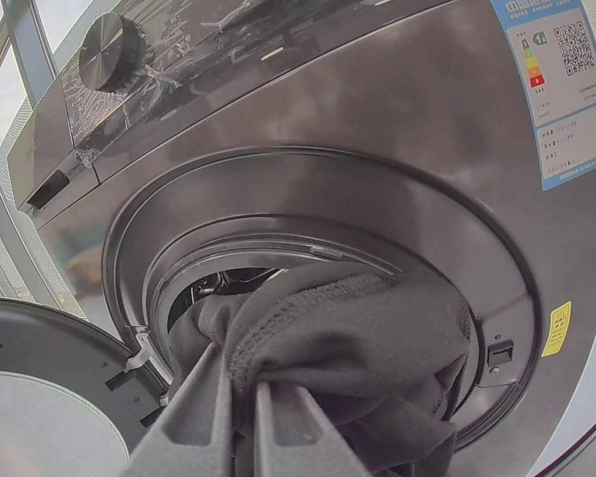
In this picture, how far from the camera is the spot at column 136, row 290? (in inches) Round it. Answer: Approximately 11 in
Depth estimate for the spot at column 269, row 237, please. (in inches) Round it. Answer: Approximately 8 in
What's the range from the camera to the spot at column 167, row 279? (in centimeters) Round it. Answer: Approximately 24 cm
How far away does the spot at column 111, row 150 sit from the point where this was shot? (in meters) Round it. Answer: Approximately 0.18 m
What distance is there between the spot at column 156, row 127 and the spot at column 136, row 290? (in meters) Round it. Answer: Approximately 0.19 m
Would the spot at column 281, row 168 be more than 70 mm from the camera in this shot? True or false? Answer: True
